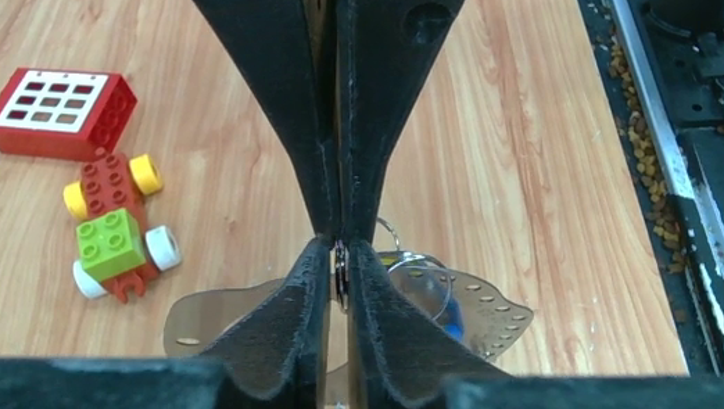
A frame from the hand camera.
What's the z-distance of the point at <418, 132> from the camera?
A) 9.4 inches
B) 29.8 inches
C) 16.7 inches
C

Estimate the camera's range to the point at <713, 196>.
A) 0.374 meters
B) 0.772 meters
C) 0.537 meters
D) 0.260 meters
A

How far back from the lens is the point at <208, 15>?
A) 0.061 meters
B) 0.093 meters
B

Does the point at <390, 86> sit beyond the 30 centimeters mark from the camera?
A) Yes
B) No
B

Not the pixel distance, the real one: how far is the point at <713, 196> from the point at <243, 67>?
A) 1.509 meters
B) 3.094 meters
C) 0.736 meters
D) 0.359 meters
D

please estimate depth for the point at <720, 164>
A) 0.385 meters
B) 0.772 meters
A

